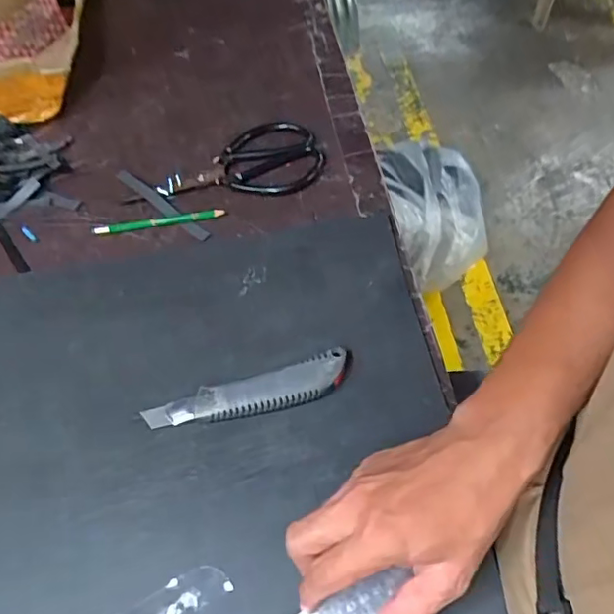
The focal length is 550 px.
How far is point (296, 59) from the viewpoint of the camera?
2.599ft

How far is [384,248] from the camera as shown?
1.738 feet

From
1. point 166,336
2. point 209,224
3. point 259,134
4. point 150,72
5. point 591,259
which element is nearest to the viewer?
point 591,259

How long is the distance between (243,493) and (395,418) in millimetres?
130

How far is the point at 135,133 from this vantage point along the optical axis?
676mm

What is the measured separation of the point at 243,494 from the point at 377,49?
2045mm

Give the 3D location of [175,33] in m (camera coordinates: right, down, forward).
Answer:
(-0.233, -0.486, 0.989)

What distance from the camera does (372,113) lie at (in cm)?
189.6

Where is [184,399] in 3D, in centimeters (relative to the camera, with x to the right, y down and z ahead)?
(-10.0, 7.6, 45.2)

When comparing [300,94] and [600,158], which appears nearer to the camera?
[300,94]

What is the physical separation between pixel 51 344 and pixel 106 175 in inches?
8.42

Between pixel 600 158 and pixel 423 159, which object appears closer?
pixel 423 159

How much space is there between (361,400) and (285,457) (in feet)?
0.249

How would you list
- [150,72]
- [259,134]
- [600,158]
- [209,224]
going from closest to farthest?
1. [209,224]
2. [259,134]
3. [150,72]
4. [600,158]

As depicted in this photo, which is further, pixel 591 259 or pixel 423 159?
pixel 423 159

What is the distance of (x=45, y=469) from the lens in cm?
43.0

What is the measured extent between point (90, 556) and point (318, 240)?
1.082 feet

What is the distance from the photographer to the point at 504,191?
165.3 centimetres

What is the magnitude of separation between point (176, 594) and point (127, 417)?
0.145 m

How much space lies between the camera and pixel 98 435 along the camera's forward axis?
446 millimetres

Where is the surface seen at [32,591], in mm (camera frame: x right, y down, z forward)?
(-192, 199, 384)

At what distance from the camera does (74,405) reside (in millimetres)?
465

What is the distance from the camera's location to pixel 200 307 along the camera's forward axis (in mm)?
519
